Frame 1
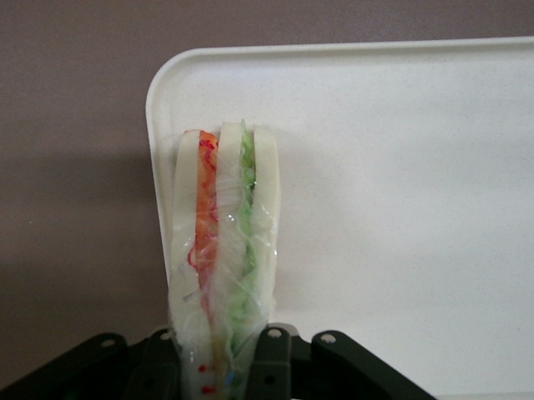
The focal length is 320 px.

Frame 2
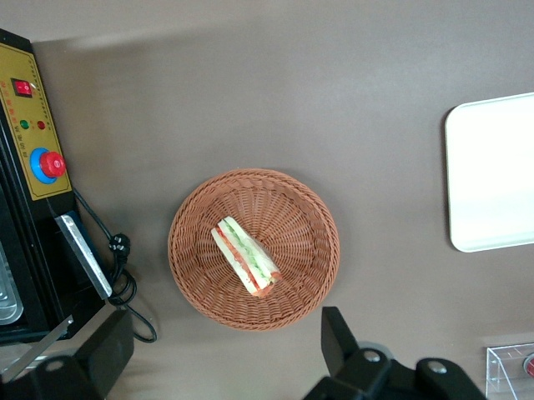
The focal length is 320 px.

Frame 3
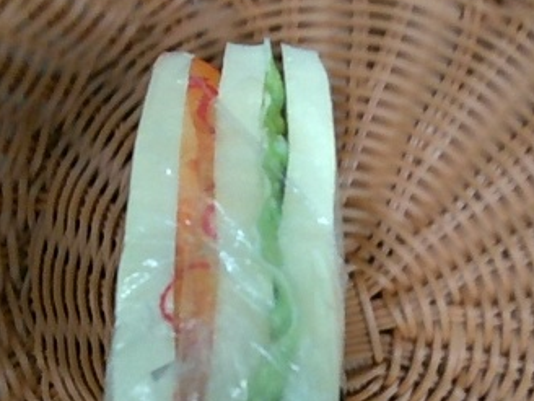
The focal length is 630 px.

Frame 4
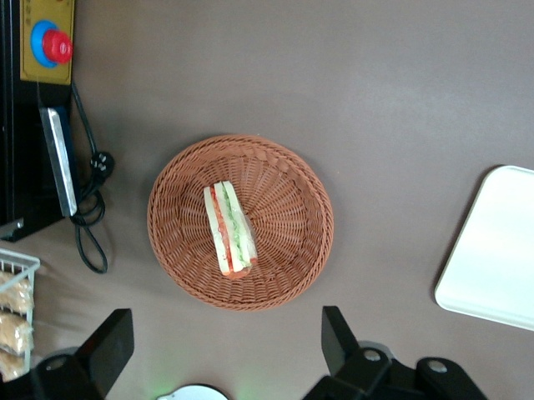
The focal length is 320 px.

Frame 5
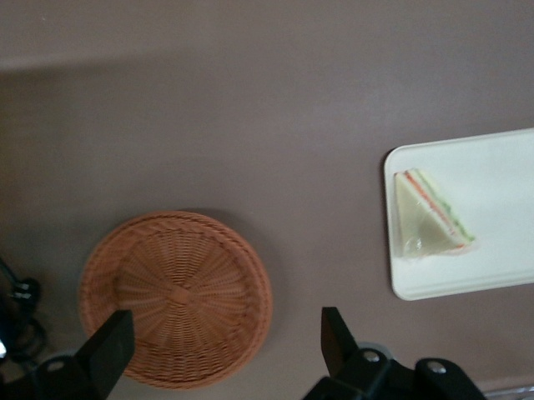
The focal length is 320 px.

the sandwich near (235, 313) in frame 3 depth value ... 124 mm
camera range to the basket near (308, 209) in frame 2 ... 557 mm
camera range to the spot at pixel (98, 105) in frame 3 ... 209 mm
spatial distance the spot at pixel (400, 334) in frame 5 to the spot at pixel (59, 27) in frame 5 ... 745 mm
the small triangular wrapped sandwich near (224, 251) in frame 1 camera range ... 134 mm
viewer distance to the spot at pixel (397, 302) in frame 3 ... 198 mm
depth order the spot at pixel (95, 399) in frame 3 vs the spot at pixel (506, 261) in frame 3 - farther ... the spot at pixel (95, 399) in frame 3
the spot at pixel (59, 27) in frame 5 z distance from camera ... 477 mm
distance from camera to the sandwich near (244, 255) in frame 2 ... 519 mm
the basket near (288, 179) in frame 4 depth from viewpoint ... 525 mm
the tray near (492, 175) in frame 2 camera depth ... 564 mm
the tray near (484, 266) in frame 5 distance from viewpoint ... 560 mm
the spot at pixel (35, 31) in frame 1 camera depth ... 183 mm
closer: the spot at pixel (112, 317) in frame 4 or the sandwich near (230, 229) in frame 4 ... the spot at pixel (112, 317) in frame 4
